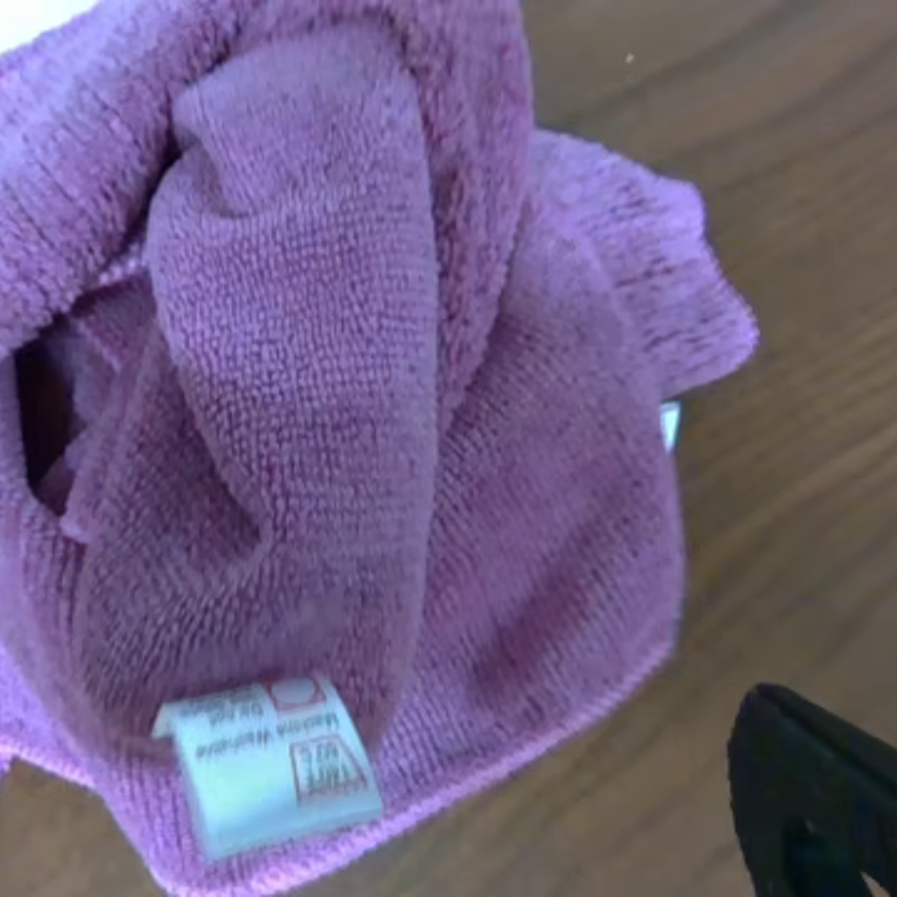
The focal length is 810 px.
fingertip-to-cloth at <260, 322> distance (centimeters): 6
